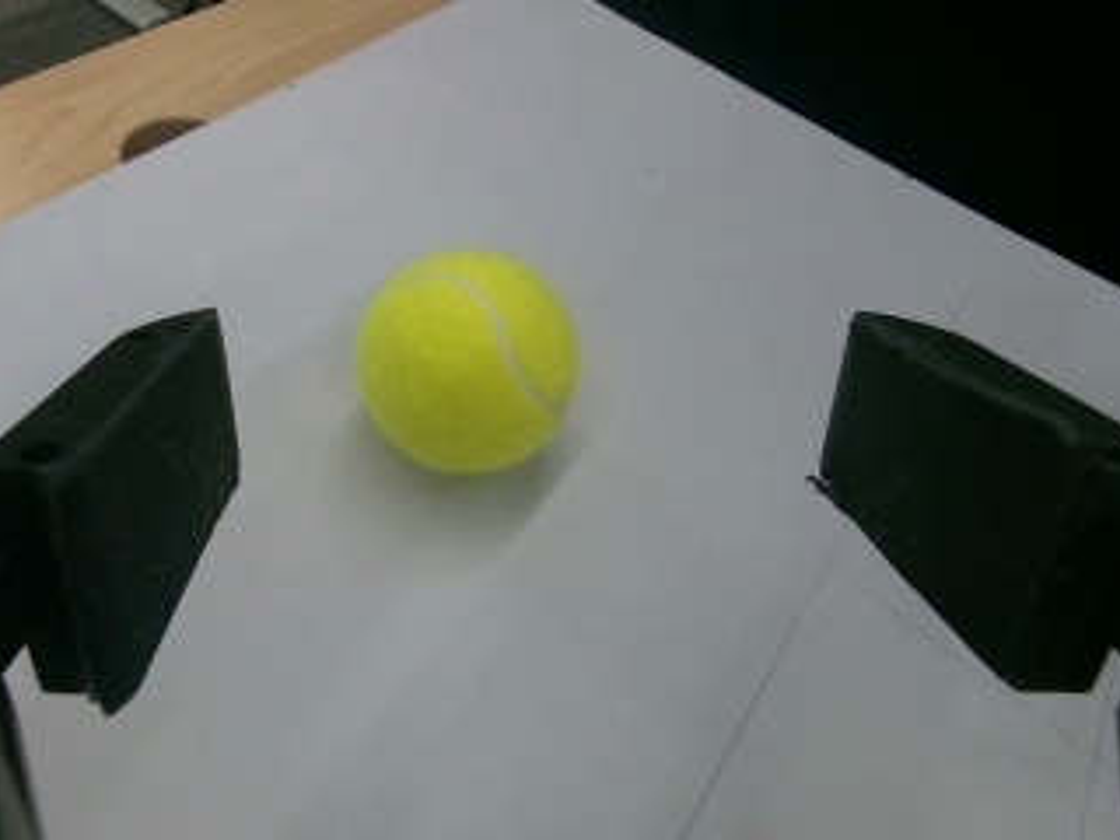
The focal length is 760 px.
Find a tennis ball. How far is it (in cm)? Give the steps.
Location: (470, 358)
Edge pixels: (358, 364), (579, 364)
Apparent size = 579 - 358 = 221 px
Physical size ≈ 6.3 cm
Distance = focal length * physical size / apparent size = 760 * 6.3 / 221 = 21.7 cm
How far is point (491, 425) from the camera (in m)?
0.207
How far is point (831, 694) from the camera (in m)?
0.226
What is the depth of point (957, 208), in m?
0.394
